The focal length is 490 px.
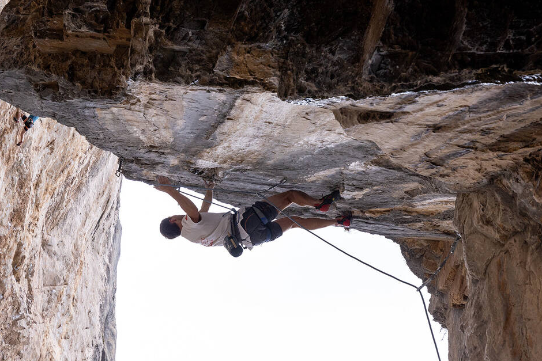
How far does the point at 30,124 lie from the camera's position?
5.61 metres

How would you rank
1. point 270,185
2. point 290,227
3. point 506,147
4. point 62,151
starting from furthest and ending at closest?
point 62,151, point 290,227, point 270,185, point 506,147

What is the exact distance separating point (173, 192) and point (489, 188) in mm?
2884

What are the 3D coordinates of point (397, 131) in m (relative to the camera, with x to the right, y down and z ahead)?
(0.60, -0.23, 2.34)

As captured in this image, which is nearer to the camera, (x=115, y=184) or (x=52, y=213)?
(x=52, y=213)

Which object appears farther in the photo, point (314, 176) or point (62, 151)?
point (62, 151)

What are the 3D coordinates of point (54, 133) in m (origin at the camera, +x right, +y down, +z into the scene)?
(-2.89, -0.62, 6.44)

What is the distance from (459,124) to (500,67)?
0.52 meters

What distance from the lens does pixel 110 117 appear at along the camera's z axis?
2936 mm

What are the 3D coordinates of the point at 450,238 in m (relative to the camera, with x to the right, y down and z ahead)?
(1.90, 0.62, 5.22)

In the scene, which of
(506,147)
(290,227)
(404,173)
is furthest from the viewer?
(290,227)

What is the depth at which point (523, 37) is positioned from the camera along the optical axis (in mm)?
1674

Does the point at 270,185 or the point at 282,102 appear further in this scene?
the point at 270,185

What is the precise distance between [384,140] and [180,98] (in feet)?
3.55

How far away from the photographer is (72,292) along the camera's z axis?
761 cm

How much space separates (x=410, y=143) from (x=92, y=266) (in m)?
7.55

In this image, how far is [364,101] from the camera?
199 cm

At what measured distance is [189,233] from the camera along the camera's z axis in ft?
17.0

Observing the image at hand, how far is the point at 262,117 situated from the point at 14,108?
394 centimetres

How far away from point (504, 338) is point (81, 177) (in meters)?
6.15

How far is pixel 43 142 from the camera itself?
625 cm

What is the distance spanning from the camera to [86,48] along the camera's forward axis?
242 cm

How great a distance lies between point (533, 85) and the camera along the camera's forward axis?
1.78 metres
